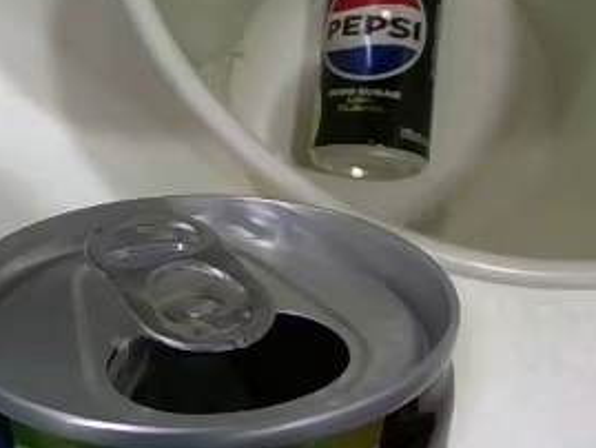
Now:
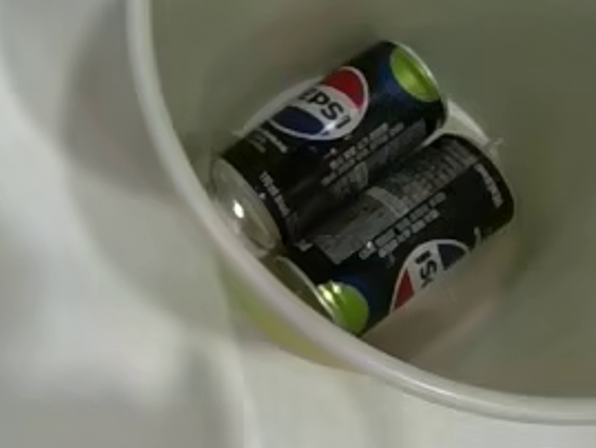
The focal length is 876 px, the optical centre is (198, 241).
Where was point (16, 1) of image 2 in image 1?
out of view
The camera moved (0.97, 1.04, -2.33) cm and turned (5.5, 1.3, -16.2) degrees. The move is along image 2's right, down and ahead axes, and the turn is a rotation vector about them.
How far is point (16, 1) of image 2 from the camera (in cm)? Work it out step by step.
Same point in image 1: out of view, so can't triangulate
Depth by eye: about 46.3 cm
